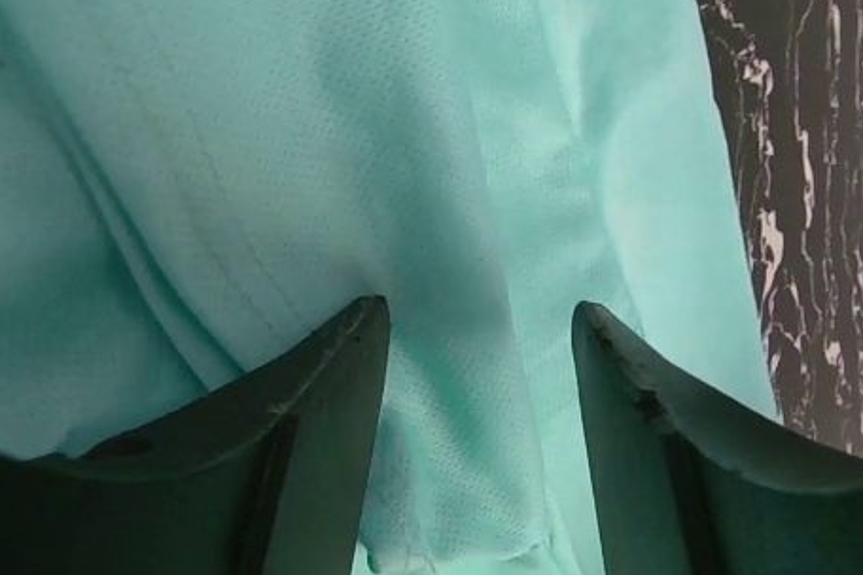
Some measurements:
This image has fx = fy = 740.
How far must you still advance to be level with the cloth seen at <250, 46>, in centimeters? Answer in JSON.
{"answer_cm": 1.7}

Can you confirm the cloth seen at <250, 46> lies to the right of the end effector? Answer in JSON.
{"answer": false}

